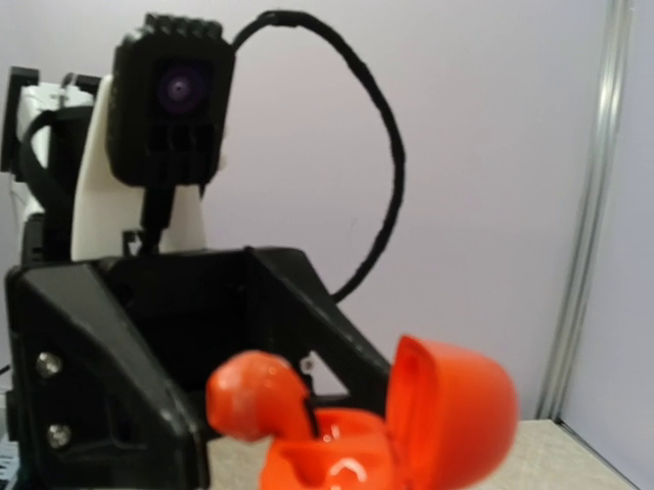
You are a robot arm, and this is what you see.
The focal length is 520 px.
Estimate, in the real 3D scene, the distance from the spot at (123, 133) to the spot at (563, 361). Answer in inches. 35.6 in.
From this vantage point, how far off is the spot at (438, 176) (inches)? 30.5 in.
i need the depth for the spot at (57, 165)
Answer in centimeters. 22.2 cm.
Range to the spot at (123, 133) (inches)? 5.9 in.
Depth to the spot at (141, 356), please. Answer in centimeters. 10.9 cm.
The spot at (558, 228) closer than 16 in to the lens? No.
